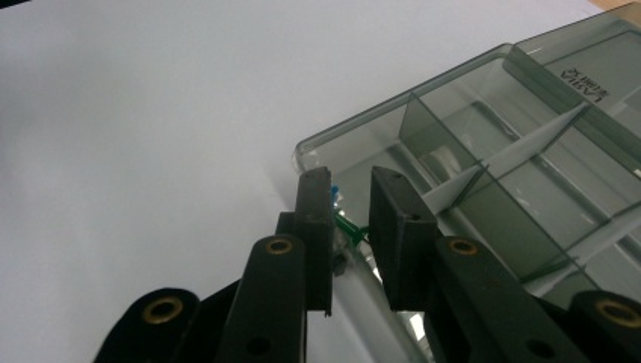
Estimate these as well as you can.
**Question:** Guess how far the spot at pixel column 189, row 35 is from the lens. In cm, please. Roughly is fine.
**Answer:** 24

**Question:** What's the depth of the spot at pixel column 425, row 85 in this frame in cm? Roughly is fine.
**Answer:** 16

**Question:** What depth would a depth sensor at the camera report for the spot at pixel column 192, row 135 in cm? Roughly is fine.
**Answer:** 20

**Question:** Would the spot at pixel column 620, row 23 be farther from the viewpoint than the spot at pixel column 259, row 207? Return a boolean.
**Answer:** True

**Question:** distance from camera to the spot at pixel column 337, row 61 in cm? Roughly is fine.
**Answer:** 22

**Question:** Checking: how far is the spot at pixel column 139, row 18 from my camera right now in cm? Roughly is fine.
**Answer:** 25

